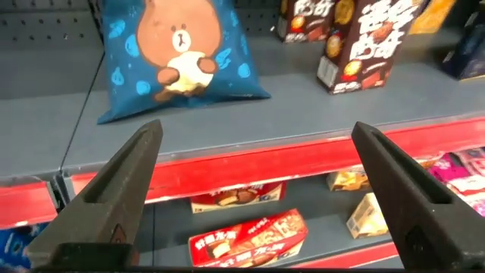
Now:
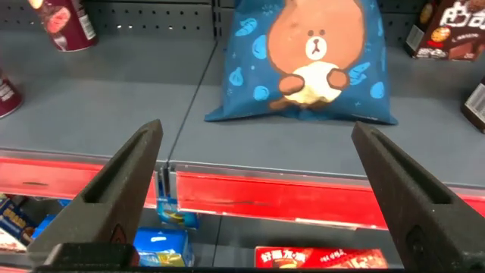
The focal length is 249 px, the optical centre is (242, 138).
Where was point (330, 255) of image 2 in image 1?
[256, 226]
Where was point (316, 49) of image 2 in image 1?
[182, 42]
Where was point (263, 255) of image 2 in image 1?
[197, 244]
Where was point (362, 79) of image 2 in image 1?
[228, 62]
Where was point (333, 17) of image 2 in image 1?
[189, 14]
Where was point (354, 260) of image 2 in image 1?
[276, 223]
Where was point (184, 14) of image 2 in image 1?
[62, 22]
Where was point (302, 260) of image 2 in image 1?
[233, 237]
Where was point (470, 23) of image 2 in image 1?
[315, 12]
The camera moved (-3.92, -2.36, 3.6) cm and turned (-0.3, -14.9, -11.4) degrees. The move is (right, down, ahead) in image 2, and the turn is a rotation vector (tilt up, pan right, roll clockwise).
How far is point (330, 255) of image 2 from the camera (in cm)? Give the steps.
Same point in image 1: (256, 226)
Lens distortion: small
Corrected for the turn = (256, 226) rotated by (0.3, 14.9, 11.4) degrees = (304, 236)
Shift in x = 304 - 330 = -26 px
Pixels from centre = 304 - 242 = 62 px
Depth = (focal length × move right - pixels from centre × move ahead) / shift = (249 × (-3.92) - 62 × 3.6) / (-26) = (-976.08 - 223.2) / (-26) = -1199.28 / (-26) = 46.1 cm
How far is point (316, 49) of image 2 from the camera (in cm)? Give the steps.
Same point in image 1: (182, 42)
Lens distortion: small
Corrected for the turn = (182, 42) rotated by (0.3, 14.9, 11.4) degrees = (267, 39)
Shift in x = 267 - 316 = -49 px
Pixels from centre = 267 - 242 = 25 px
Depth = (focal length × move right - pixels from centre × move ahead) / shift = (249 × (-3.92) - 25 × 3.6) / (-49) = (-976.08 - 90) / (-49) = -1066.08 / (-49) = 21.8 cm
